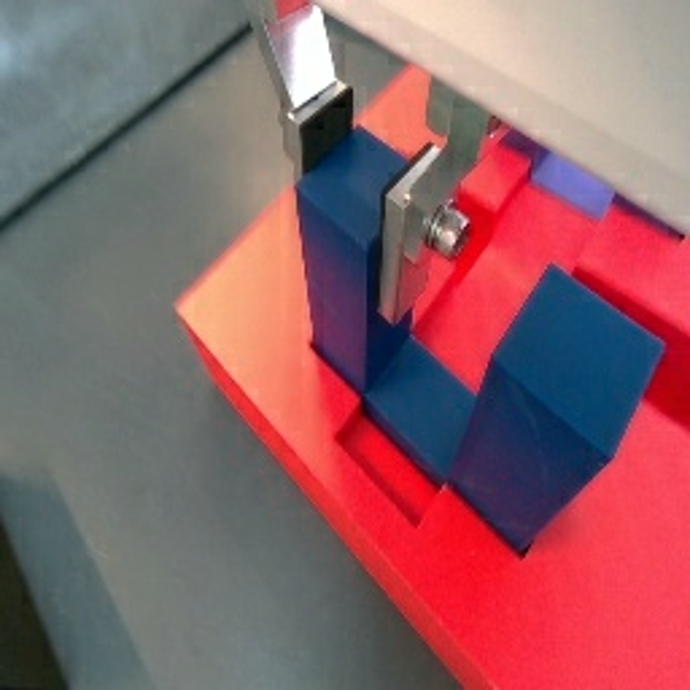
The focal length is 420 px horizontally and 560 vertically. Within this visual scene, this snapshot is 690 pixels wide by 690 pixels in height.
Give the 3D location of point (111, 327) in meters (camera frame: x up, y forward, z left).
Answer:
(0.008, 0.275, 0.149)

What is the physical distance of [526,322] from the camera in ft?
0.354

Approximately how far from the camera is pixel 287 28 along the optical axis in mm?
120

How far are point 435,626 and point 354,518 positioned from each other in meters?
0.039

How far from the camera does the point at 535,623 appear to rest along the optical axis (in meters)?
0.132

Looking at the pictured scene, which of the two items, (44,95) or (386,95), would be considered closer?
(386,95)

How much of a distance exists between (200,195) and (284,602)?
0.755ft

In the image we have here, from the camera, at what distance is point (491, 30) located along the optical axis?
0.067 meters

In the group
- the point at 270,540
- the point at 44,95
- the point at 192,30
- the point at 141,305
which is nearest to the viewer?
the point at 270,540

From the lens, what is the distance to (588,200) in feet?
0.713

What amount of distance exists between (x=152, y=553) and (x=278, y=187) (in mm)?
203

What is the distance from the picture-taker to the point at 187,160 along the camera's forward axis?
13.38 inches

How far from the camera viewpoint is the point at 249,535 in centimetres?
20.8

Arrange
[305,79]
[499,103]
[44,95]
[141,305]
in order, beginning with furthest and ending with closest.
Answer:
[44,95] > [141,305] > [305,79] > [499,103]

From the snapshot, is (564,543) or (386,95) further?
(386,95)

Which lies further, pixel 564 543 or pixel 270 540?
pixel 270 540

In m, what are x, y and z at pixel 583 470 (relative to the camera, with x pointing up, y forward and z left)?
(-0.023, 0.100, -0.059)

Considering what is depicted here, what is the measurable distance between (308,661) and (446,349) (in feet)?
0.392

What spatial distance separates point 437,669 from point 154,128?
369 mm

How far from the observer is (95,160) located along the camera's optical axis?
35.5 cm

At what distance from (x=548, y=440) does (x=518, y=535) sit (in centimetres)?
4.4

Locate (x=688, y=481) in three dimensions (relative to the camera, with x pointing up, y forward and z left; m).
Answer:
(-0.036, 0.144, -0.122)

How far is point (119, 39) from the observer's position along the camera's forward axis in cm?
36.2
